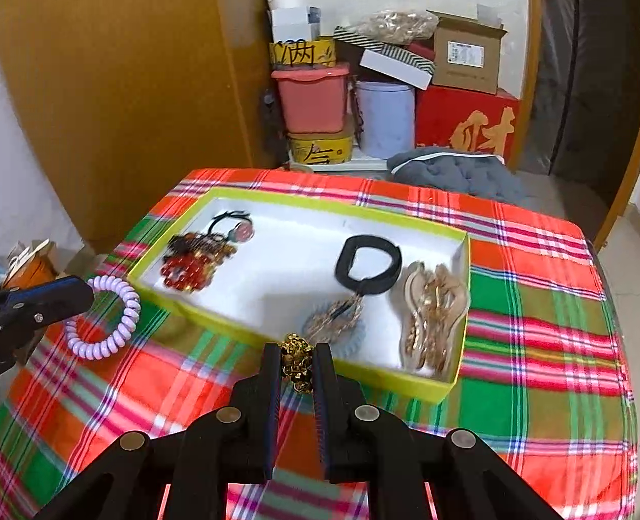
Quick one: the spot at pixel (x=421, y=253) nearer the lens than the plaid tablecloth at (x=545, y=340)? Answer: Nope.
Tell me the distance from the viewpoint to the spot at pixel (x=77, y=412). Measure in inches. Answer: 7 in or so.
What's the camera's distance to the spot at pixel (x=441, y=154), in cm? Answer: Estimated at 86 cm.
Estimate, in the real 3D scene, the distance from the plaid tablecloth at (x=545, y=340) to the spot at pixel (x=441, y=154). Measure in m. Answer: I get 0.77 m.
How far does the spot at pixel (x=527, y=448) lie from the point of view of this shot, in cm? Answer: Close to 15 cm.
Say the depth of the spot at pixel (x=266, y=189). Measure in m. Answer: The spot at pixel (x=266, y=189) sits about 0.39 m away.
